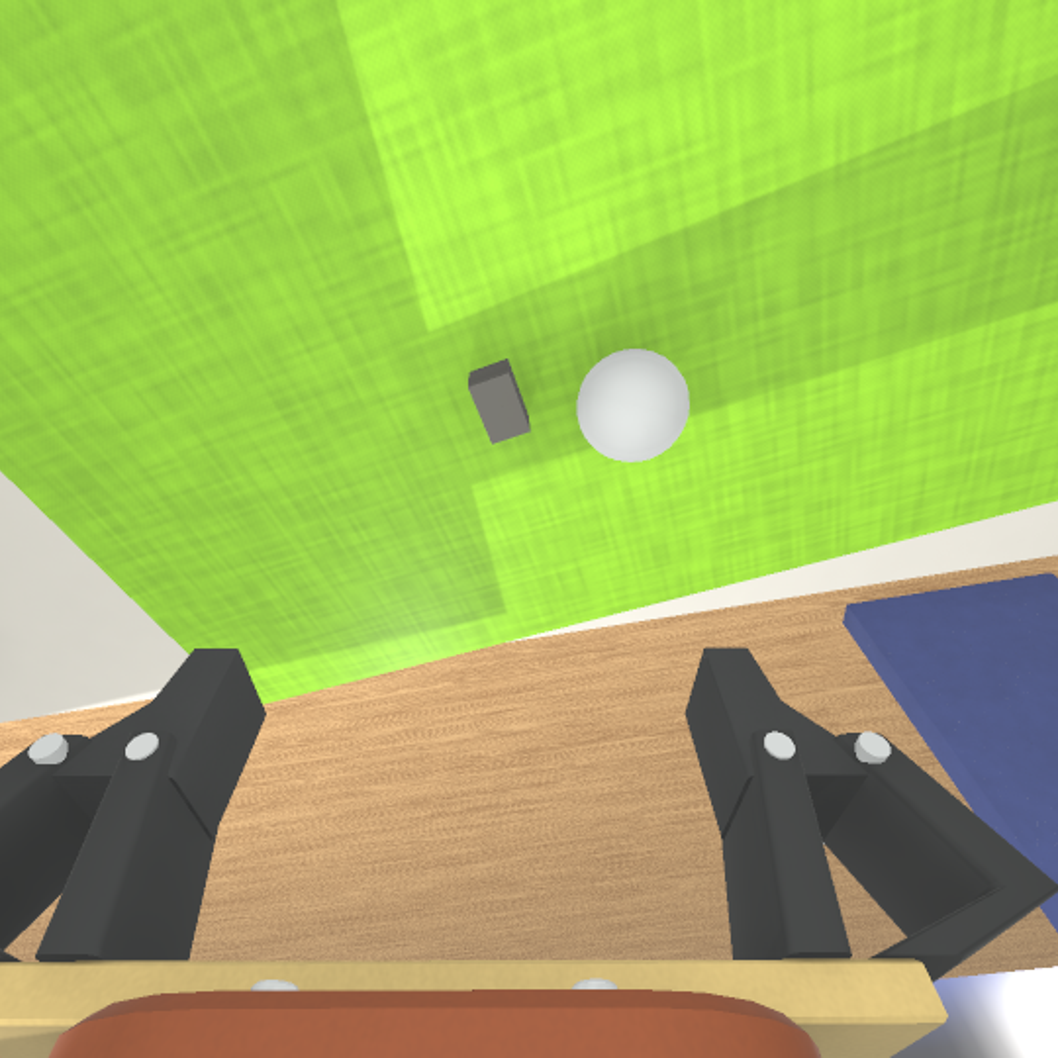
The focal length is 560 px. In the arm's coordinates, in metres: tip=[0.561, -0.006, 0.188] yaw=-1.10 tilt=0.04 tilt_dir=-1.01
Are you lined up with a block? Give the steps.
Block: at (498, 400)
Spot straight below the gripper: (483, 365)
Error right in the image ≈ 0.007 m
Error up in the image ≈ -0.010 m
Image right, in the arm's axes = (cos(yaw), sin(yaw)) = (cos(-1.10), sin(-1.10)) = (0.454, -0.891)
Image up, in the arm's axes = (-sin(yaw), cos(yaw)) = (0.891, 0.454)
Move = error right × image right + error up × image up = 0.007 × (0.454, -0.891) + (-0.010) × (0.891, 0.454) = (-0.006, -0.011) m
Goal = tip + move = (0.561, -0.006) + (-0.006, -0.011) = (0.555, -0.017) m
Distance to move = √((-0.006)² + (-0.011)²) = 0.013 m
Lined up (within 0.02 m)? 0.013 < 0.02, so yes
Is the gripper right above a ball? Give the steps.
Ball: at (633, 404)
Spot straight below the gripper: (483, 365)
Error right in the image ≈ 0.062 m
Error up in the image ≈ 0.000 m
Image right, in the arm's axes = (cos(yaw), sin(yaw)) = (cos(-1.10), sin(-1.10)) = (0.454, -0.891)
Image up, in the arm's axes = (-sin(yaw), cos(yaw)) = (0.891, 0.454)
Move = error right × image right + error up × image up = 0.062 × (0.454, -0.891) + 0.000 × (0.891, 0.454) = (0.028, -0.055) m
Goal = tip + move = (0.561, -0.006) + (0.028, -0.055) = (0.589, -0.061) m
Distance to move = √(0.028² + (-0.055)²) = 0.062 m
Lined up (within 0.02 m)? 0.062 ≥ 0.02, so no
